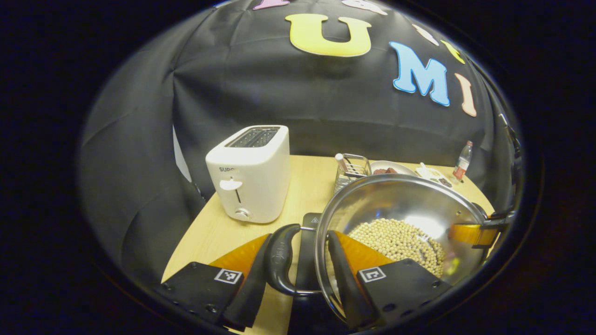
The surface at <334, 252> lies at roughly 10 cm from the camera.
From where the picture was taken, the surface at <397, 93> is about 42 cm away.
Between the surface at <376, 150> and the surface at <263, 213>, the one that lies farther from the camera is the surface at <376, 150>.
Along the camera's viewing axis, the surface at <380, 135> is 54 cm out.
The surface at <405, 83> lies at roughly 39 cm from the camera.
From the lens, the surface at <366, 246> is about 10 cm away.
